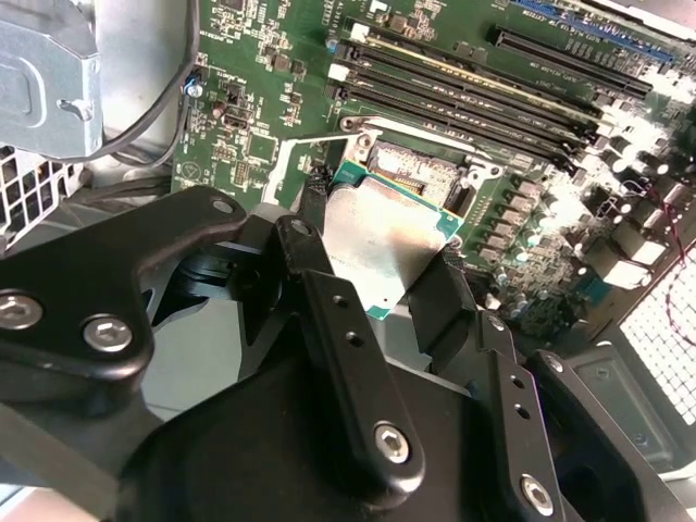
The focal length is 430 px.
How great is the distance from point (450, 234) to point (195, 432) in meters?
0.11

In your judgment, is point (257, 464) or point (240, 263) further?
point (240, 263)

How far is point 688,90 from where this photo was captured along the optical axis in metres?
0.23

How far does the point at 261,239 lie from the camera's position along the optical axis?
11.3cm

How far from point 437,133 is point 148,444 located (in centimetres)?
22.8

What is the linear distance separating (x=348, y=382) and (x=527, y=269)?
0.27 m

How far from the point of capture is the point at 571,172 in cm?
24.5

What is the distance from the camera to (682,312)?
9.64 inches

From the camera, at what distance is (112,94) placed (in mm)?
251

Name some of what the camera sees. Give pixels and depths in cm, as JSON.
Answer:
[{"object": "cpu", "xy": [386, 233], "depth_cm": 14.3}]

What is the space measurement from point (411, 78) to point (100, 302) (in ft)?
0.68

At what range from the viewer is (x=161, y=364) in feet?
0.74

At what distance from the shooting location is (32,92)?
0.16m

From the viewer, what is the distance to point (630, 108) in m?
0.24

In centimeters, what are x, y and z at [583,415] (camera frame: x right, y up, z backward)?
(5.5, -3.6, -9.8)

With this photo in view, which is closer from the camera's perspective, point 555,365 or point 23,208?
point 555,365

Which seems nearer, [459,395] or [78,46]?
[459,395]

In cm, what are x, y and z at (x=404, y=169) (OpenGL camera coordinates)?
(3.5, 5.4, -26.1)
